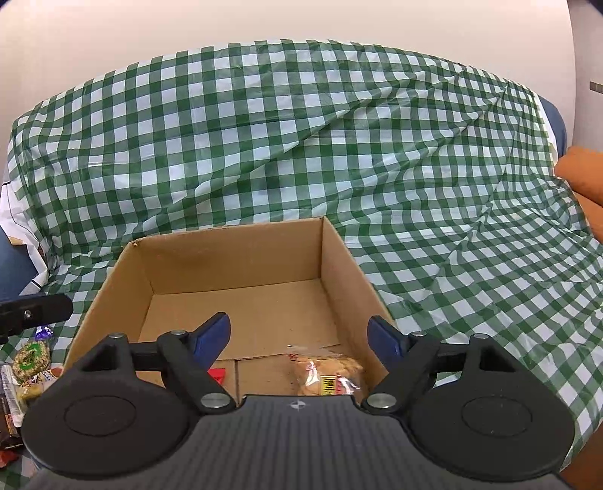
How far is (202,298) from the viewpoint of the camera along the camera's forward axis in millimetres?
395

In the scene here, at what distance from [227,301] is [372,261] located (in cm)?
26.7

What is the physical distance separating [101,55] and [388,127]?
0.78 m

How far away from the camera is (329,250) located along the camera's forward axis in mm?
363

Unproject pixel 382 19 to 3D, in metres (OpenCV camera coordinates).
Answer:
(0.245, -0.687, 0.587)

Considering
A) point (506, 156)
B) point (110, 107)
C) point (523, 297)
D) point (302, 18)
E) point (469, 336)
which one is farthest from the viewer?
point (506, 156)

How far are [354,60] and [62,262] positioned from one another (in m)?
0.84

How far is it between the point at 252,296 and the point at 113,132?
474 mm

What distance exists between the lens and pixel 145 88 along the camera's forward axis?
1.522 feet

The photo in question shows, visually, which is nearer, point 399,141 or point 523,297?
point 523,297

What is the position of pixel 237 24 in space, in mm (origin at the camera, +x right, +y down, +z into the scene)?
(-157, -589, 536)

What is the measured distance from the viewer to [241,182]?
558mm

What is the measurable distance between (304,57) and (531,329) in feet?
2.26

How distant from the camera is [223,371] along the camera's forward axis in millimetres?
287

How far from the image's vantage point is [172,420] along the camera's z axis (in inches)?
1.84

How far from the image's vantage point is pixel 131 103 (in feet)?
1.53

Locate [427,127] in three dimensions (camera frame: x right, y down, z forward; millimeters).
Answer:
(319, -312, 600)

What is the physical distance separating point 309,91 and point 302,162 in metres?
0.16

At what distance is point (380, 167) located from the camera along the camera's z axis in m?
0.59

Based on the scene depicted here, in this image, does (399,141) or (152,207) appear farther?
(399,141)

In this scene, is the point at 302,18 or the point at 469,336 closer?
the point at 469,336

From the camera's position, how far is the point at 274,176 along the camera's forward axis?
1.880ft

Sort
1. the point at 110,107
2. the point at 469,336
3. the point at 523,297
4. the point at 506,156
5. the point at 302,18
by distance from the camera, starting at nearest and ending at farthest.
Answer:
the point at 469,336 < the point at 523,297 < the point at 110,107 < the point at 302,18 < the point at 506,156
